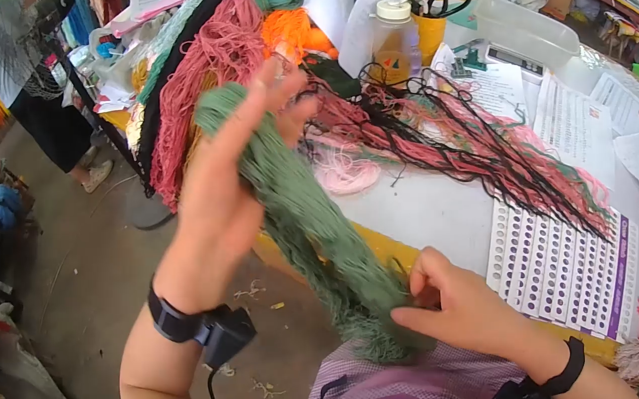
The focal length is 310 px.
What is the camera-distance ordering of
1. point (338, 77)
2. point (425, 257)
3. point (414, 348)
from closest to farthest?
point (425, 257)
point (414, 348)
point (338, 77)

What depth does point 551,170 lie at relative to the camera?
0.41m

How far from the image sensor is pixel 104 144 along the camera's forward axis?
60.61 inches

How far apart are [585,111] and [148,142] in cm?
91.0

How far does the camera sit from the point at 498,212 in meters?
0.40

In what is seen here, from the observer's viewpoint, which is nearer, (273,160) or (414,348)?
(273,160)

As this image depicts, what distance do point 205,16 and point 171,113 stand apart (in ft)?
0.55

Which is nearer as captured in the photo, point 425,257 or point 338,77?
point 425,257

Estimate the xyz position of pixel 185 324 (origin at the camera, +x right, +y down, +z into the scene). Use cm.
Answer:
(-12.1, 10.5, 23.6)

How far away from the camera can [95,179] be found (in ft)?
4.46

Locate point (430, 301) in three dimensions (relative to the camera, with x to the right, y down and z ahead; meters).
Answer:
(0.118, 0.111, 0.308)

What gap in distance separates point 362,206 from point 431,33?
397 millimetres

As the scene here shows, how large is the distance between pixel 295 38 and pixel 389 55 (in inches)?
7.14

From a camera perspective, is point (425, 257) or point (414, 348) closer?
point (425, 257)

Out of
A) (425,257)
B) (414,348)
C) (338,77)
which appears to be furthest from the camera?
(338,77)

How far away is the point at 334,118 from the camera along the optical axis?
46.0 cm

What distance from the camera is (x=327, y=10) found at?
0.47 metres

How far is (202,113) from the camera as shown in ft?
0.76

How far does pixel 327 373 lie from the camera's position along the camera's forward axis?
48.8 cm

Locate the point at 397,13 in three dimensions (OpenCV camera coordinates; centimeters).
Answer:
(11.7, -31.6, 44.1)

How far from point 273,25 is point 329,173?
0.26 m

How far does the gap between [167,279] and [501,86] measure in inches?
26.37

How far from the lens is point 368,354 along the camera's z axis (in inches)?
17.51
